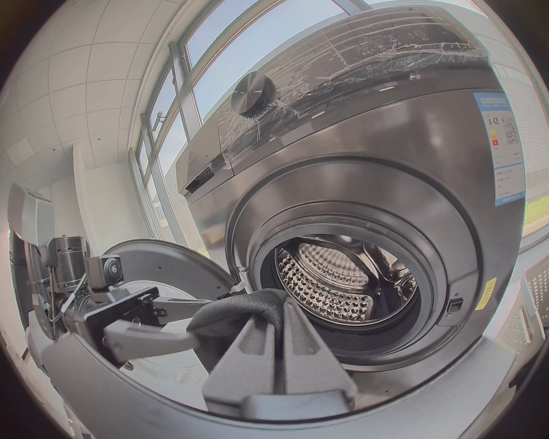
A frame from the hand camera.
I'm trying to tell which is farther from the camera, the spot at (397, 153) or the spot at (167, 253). That's the spot at (167, 253).
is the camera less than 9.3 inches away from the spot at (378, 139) yes
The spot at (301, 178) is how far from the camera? It's 6.7 inches away.
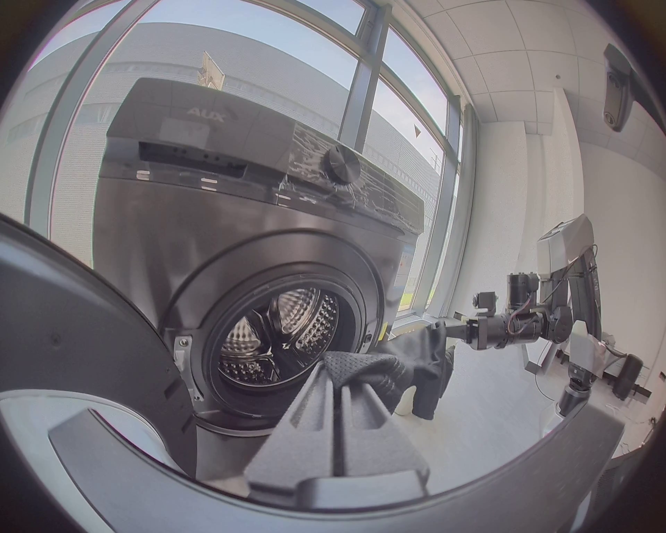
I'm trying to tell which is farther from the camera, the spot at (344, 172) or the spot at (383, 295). That's the spot at (383, 295).
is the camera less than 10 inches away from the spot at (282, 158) yes
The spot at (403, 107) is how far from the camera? It's 46.5 inches away.
